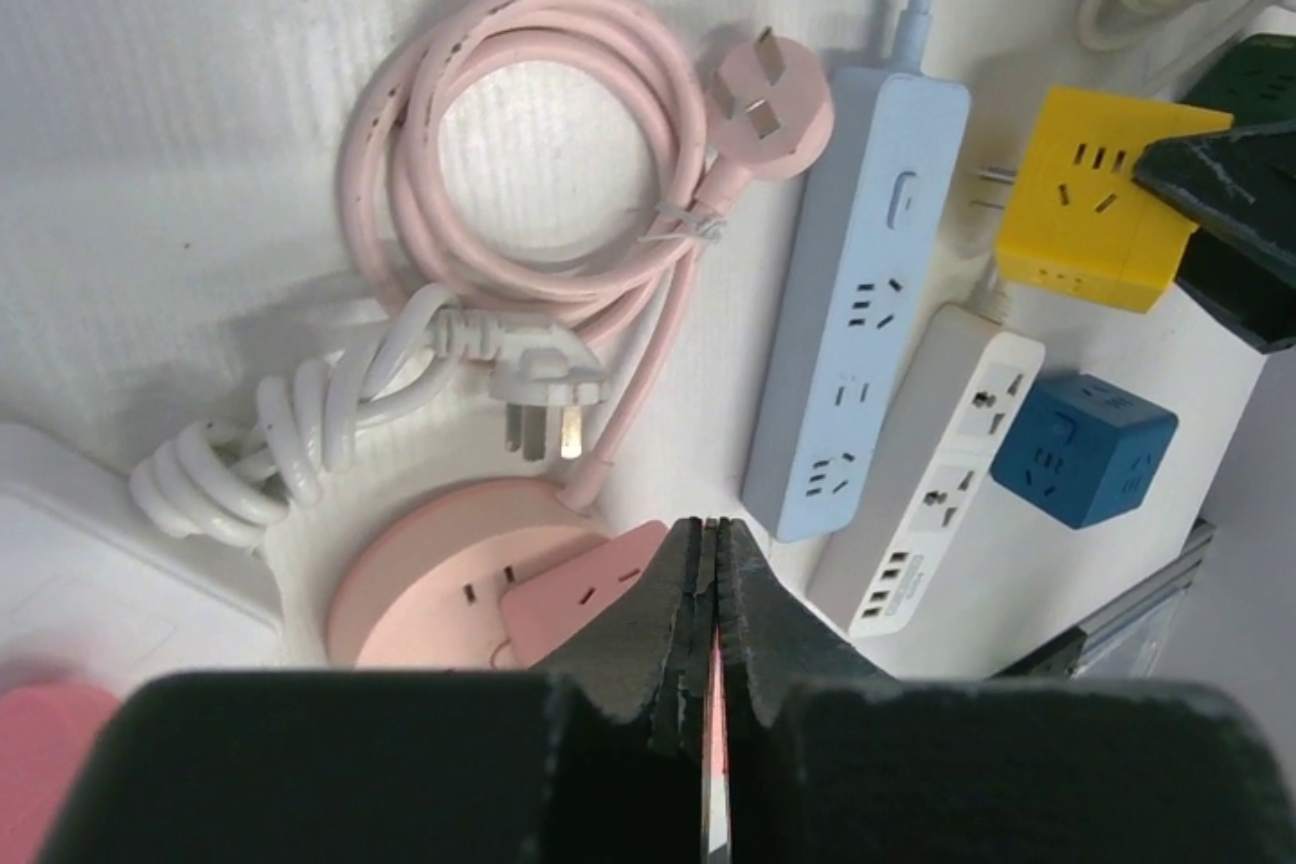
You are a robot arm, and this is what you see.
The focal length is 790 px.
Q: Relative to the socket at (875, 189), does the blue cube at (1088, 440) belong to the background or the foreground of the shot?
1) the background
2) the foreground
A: 1
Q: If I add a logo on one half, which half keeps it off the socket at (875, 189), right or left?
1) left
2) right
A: 1
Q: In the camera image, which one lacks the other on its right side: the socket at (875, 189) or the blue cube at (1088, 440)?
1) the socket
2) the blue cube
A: 2
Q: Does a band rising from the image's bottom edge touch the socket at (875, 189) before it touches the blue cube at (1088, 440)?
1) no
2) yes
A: 1
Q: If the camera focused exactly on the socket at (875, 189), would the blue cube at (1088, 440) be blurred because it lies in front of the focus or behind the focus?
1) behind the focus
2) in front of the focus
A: 1
